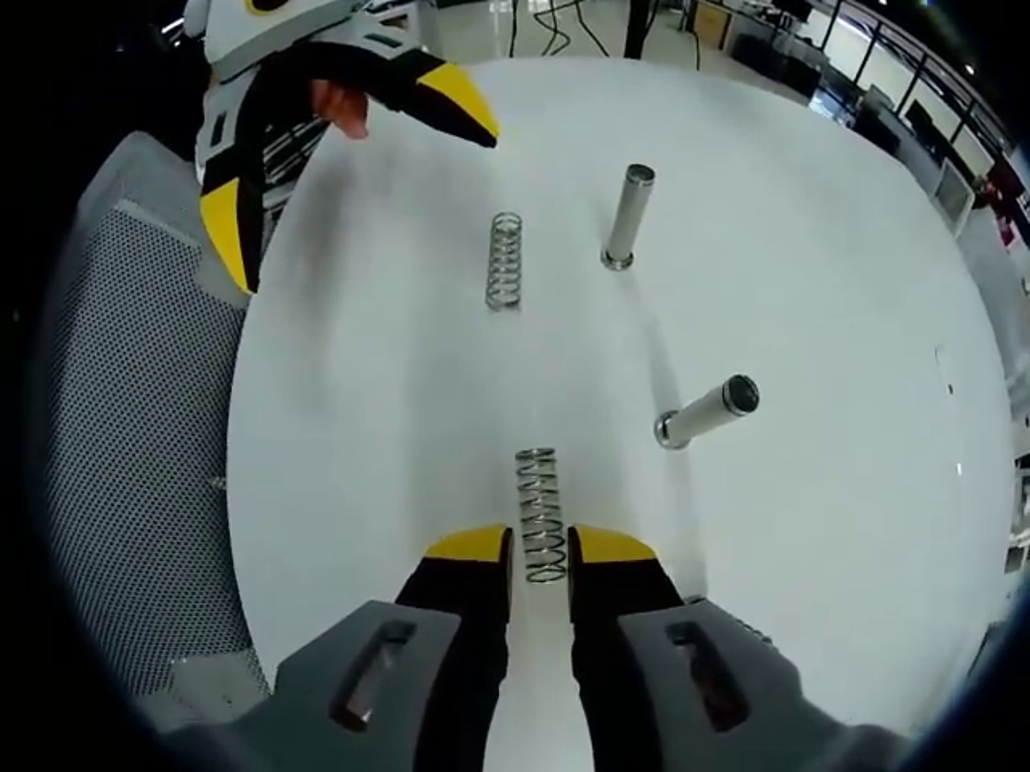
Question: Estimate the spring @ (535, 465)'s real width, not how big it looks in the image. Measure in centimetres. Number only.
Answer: 1.6

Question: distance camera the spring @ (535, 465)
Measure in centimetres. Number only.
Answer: 13.1

